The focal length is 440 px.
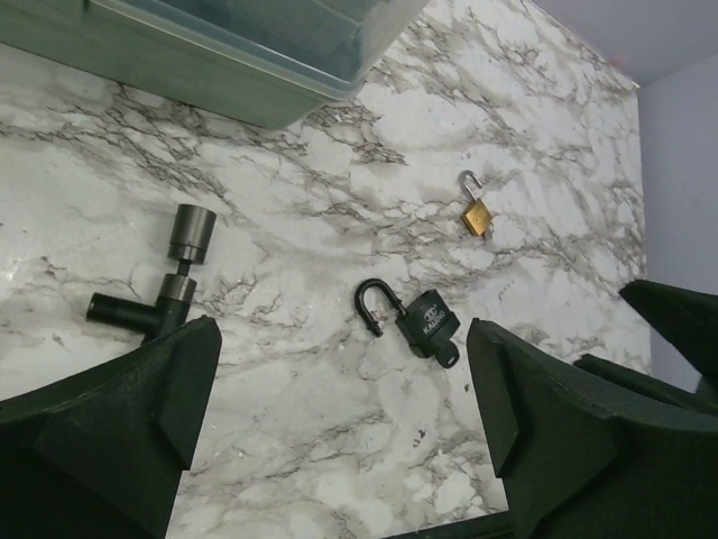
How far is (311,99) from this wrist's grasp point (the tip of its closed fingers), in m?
0.223

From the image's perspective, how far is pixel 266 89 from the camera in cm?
31.0

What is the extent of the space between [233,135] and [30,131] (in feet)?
0.463

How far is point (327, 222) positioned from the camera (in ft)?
1.361

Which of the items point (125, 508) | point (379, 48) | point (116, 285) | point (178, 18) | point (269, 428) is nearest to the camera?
point (125, 508)

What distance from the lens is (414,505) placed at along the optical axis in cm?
43.7

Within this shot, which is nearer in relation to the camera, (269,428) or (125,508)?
(125,508)

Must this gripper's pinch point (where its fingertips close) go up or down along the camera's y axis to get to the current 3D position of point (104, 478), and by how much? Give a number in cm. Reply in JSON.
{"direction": "down", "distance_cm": 2.1}

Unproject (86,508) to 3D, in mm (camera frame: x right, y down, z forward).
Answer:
(-51, 43, 80)

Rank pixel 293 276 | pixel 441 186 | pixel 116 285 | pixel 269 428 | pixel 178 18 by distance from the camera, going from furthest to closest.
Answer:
pixel 441 186 → pixel 293 276 → pixel 269 428 → pixel 116 285 → pixel 178 18

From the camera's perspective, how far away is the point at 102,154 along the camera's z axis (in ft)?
1.035

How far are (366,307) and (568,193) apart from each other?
41.2 centimetres

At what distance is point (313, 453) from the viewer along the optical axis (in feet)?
1.256

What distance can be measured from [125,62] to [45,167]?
0.090m

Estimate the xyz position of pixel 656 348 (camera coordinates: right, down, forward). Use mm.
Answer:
(511, 128, 756)

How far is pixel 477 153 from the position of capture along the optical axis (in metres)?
0.548

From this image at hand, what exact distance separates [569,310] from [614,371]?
422 millimetres

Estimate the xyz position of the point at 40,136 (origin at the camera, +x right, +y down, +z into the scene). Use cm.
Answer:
(-21.9, -9.4, 29.6)

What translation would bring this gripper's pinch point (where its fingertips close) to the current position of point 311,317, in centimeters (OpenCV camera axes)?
(-3.9, 1.9, 24.6)

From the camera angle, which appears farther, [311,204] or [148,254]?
[311,204]

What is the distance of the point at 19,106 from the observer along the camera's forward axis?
0.291 m

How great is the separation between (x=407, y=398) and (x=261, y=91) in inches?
12.27

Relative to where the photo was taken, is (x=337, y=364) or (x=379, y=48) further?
(x=337, y=364)

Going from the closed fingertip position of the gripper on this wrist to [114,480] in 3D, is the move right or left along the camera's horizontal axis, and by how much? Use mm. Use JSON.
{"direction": "left", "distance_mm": 44}

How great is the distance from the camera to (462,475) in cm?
47.7

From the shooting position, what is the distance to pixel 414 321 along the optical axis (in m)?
0.432

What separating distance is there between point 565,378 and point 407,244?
1.245ft
